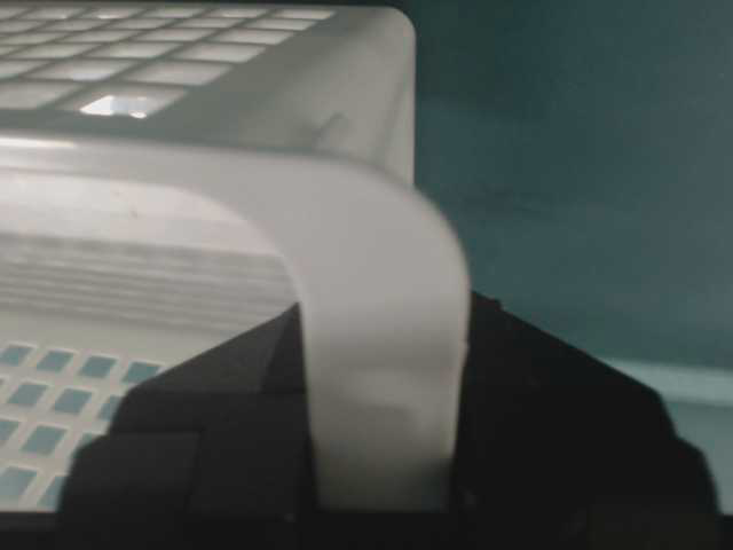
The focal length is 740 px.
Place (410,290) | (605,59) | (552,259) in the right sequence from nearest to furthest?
(410,290) → (605,59) → (552,259)

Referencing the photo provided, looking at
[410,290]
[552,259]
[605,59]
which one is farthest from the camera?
[552,259]

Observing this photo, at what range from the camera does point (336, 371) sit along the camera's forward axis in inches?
3.44

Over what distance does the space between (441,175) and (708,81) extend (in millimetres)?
73

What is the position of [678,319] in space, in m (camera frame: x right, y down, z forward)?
(0.096, 0.010, 0.226)

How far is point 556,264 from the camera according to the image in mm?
224

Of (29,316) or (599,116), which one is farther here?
(29,316)

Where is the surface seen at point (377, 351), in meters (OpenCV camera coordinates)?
(0.002, 0.008, 0.086)

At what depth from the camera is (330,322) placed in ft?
0.276

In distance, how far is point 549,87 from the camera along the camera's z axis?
194 millimetres

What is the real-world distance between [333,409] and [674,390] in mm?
185

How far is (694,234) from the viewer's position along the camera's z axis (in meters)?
0.208

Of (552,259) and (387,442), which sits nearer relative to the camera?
(387,442)

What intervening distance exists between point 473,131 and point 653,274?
0.226 ft

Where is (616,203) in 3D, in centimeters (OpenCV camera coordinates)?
(7.1, -2.3, 20.8)

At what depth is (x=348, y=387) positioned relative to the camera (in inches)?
3.47

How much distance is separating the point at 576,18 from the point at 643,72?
0.022m

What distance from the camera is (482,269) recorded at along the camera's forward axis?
0.760 ft

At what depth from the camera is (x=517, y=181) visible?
21.1 cm

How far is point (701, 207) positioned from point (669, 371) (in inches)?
2.36

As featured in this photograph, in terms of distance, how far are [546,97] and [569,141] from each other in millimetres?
14

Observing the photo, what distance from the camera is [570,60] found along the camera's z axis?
0.188 m

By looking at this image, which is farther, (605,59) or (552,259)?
(552,259)
